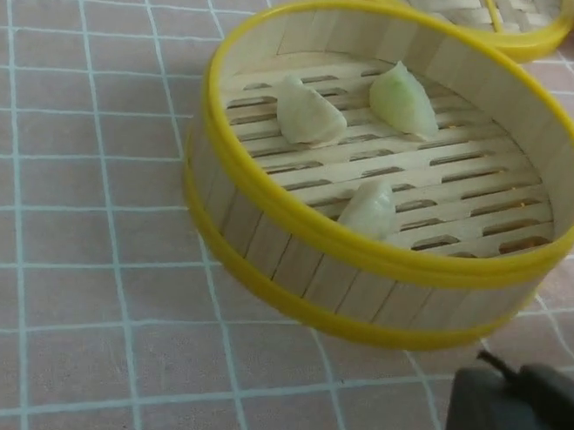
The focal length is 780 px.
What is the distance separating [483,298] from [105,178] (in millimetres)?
210

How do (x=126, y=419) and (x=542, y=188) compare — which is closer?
(x=126, y=419)

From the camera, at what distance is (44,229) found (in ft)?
1.31

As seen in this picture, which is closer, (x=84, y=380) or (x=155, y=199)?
(x=84, y=380)

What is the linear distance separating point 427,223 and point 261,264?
3.65 inches

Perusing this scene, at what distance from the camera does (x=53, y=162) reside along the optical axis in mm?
431

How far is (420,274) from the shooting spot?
36.3cm

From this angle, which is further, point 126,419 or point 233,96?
point 233,96

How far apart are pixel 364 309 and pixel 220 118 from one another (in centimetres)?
11.7

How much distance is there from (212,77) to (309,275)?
115 mm

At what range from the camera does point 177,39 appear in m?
0.54

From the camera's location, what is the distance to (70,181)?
1.399ft

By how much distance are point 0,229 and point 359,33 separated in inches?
10.25

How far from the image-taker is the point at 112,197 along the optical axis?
1.405 ft

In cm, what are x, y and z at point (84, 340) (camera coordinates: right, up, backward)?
(-9.6, -6.0, -36.4)

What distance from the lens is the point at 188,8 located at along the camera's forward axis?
57.1 cm

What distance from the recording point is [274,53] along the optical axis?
1.620ft

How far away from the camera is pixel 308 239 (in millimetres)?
367

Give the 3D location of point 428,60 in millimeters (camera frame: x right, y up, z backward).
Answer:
(90, 99, -520)

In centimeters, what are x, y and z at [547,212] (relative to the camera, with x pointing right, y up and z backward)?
(14.2, 0.1, -45.2)

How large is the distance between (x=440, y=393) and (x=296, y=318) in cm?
8.1
